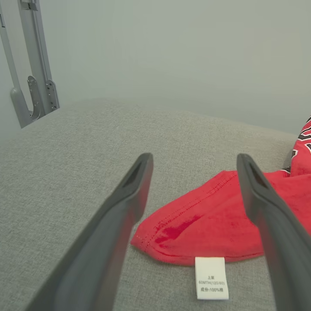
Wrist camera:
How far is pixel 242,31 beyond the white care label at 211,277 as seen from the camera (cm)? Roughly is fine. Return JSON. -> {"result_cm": 40}
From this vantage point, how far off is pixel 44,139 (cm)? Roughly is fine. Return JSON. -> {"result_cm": 34}
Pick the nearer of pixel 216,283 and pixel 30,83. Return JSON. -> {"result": "pixel 216,283"}
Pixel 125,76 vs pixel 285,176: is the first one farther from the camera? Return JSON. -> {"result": true}
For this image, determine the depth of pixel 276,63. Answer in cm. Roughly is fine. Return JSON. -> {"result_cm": 58}
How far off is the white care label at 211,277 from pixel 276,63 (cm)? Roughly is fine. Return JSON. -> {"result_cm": 65}
